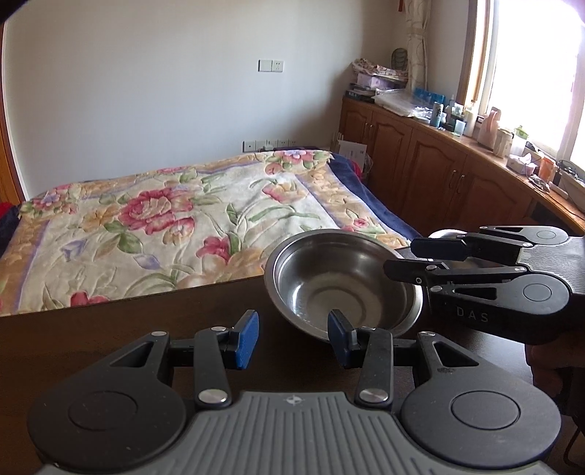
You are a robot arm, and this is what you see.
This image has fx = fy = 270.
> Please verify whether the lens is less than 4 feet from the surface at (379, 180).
No.
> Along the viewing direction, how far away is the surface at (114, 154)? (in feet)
Its depth is about 4.6 feet.
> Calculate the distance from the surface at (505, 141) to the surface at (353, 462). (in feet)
Just about 4.9 feet.
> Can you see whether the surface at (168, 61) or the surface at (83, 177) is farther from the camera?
The surface at (83, 177) sits farther back.
